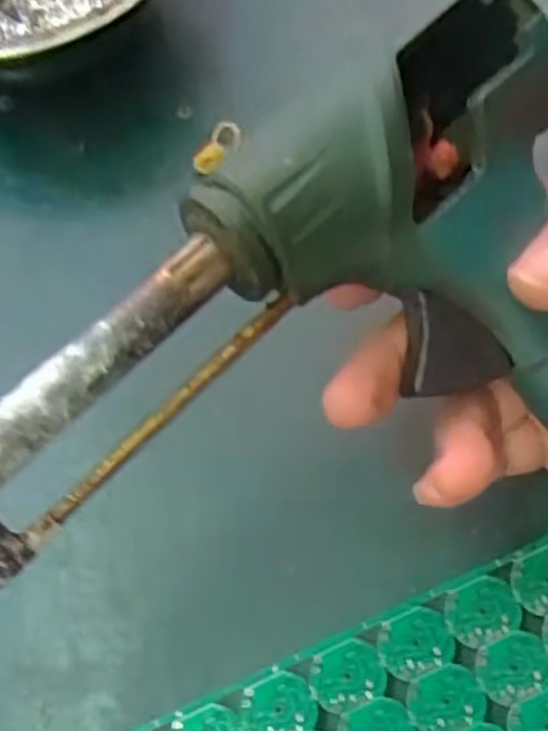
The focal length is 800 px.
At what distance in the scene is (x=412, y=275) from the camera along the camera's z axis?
0.647 ft

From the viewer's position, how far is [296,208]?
184 millimetres

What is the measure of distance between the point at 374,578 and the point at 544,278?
114 mm

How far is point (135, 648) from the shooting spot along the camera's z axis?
23.2 centimetres

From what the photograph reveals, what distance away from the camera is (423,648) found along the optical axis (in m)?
0.217

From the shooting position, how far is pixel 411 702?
0.210 meters

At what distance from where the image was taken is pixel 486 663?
0.214 meters

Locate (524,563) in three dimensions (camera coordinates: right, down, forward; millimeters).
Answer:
(75, 59, 229)

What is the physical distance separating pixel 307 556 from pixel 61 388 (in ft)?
0.370

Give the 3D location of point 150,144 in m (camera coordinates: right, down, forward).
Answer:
(-0.047, -0.082, 0.343)

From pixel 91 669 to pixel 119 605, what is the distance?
2.1cm

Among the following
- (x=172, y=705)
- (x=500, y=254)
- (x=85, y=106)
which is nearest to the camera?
(x=500, y=254)

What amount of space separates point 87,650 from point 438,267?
14.9 centimetres

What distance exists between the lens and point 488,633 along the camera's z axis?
219 mm

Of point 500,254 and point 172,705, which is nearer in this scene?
point 500,254

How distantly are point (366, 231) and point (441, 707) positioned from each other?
0.421ft

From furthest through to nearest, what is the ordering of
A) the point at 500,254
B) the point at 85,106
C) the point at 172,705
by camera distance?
the point at 85,106
the point at 172,705
the point at 500,254

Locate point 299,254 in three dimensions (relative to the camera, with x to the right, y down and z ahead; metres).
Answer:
(0.006, -0.023, 0.189)

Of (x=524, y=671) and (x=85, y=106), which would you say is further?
(x=85, y=106)

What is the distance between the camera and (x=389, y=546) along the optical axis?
258mm

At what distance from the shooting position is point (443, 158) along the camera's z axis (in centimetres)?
20.8

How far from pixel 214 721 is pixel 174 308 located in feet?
0.377
